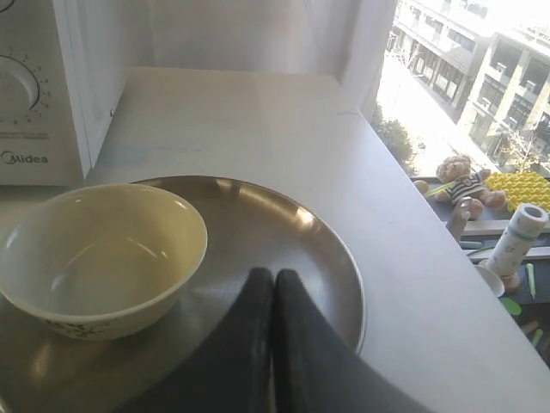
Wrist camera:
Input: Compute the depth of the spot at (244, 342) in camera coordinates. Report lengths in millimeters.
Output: 79 mm
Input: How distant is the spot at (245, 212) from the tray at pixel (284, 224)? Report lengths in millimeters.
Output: 33 mm
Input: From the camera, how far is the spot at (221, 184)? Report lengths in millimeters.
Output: 357 mm
